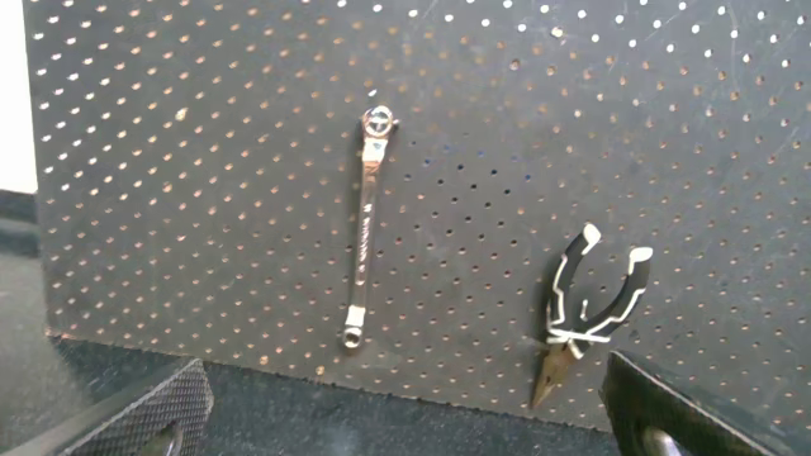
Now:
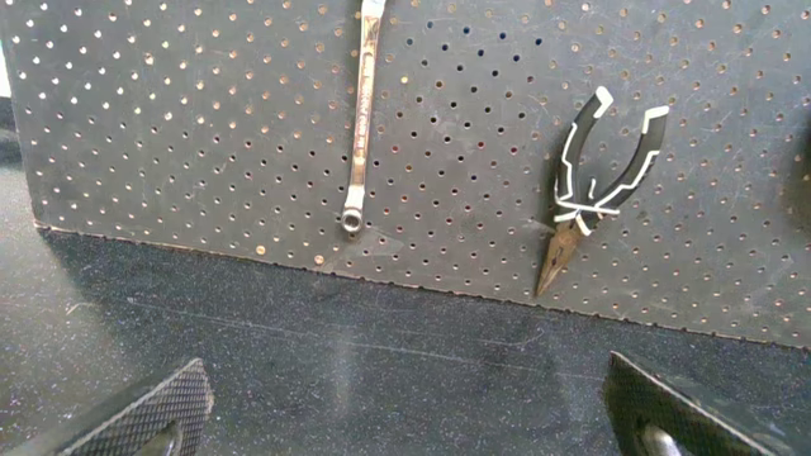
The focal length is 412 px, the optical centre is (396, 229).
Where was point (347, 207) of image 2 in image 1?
[348, 325]
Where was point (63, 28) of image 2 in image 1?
[92, 161]
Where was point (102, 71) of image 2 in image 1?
[122, 198]
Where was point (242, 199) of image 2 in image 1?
[247, 313]
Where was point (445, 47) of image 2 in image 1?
[440, 181]
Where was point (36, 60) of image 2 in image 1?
[64, 187]
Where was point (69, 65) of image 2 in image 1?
[93, 192]
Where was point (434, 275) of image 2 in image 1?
[431, 387]
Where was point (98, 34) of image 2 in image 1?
[122, 166]
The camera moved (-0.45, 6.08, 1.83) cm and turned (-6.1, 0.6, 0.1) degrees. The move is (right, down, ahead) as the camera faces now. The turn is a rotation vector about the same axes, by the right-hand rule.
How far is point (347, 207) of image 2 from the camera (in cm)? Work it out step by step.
Match in image 1: (348, 325)
Lens distortion: small
Without the rotation = (348, 325) rotated by (6.1, -0.6, -0.1) degrees = (345, 280)
Disparity in y = 280 − 207 = 73 px
Pixels from centre = 280 − 229 = 51 px
Depth = (focal length × move down − pixels from centre × move ahead) ÷ disparity = (412 × 6.08 − 51 × 1.83) ÷ 73 = (2504.96 − 93.33) ÷ 73 = 2411.63 ÷ 73 = 33.0 cm
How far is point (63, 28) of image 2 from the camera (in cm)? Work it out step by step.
Match in image 1: (92, 161)
Lens distortion: small
Without the rotation = (92, 161) rotated by (6.1, -0.6, -0.1) degrees = (78, 115)
Disparity in y = 115 − 28 = 87 px
Pixels from centre = 115 − 229 = -114 px
Depth = (focal length × move down − pixels from centre × move ahead) ÷ disparity = (412 × 6.08 − (-114) × 1.83) ÷ 87 = (2504.96 − (-208.62)) ÷ 87 = 2713.58 ÷ 87 = 31.2 cm
